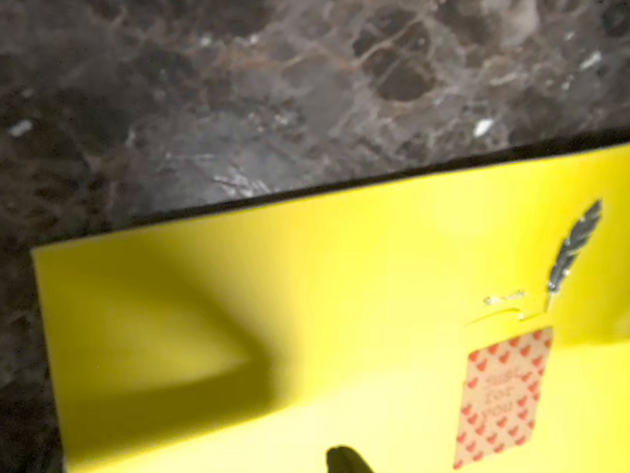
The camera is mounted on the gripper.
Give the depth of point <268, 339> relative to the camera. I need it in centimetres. Roughly 10.3 centimetres.
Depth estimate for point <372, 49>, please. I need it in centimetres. Looks like 9.2 centimetres.
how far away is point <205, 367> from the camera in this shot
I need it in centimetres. Around 9.8 centimetres.
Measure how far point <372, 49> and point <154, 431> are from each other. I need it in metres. I'd say 0.078 metres.
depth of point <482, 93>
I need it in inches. Depth: 4.3 inches.
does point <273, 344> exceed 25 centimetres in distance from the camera no
